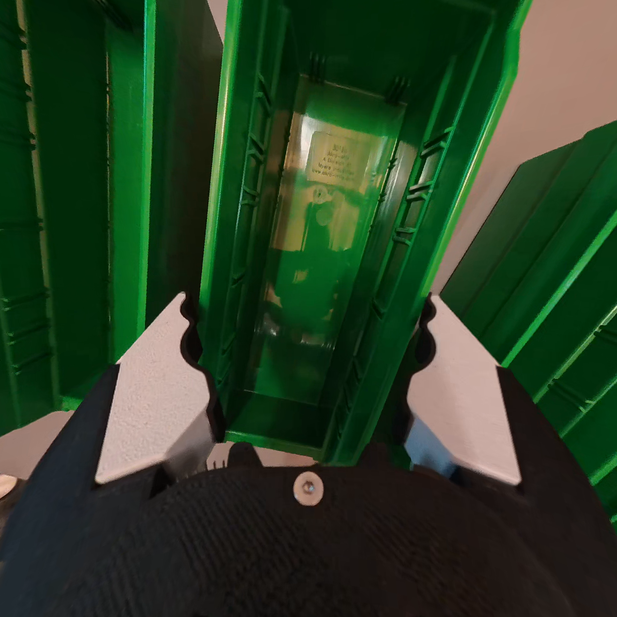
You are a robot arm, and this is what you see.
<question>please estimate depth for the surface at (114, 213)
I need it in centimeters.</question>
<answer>That's 20.6 centimeters.</answer>
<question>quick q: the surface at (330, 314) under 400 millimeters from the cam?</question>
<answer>Yes</answer>
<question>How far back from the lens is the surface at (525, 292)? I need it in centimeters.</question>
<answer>I'd estimate 13.6 centimeters.</answer>
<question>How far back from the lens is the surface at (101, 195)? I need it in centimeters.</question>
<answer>It's roughly 19.6 centimeters from the lens.</answer>
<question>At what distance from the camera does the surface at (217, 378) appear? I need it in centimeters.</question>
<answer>16.2 centimeters from the camera.</answer>
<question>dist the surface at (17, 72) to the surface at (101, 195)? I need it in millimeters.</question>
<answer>Estimated: 73 millimeters.</answer>
